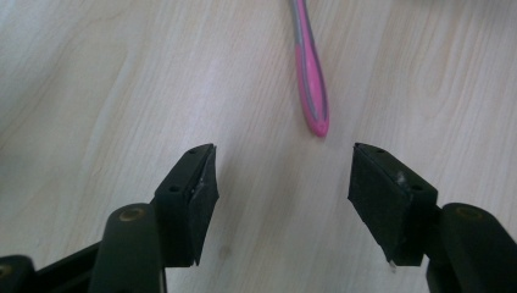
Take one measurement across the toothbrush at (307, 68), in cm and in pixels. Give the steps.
True span ≈ 1.1 cm
Edges: (298, 70), (319, 66)
Apparent span = sqrt((319 - 298)^2 + (70 - 66)^2) = 21 px
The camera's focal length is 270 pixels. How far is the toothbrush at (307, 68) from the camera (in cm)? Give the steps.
Distance = focal length * true span / apparent span = 270 * 1.1 / 21 = 14.1 cm
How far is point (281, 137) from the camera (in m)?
0.136
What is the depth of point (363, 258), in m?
0.134
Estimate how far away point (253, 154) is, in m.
0.134
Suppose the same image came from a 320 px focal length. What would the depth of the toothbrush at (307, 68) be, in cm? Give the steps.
Distance = focal length * true span / apparent span = 320 * 1.1 / 21 = 16.8 cm
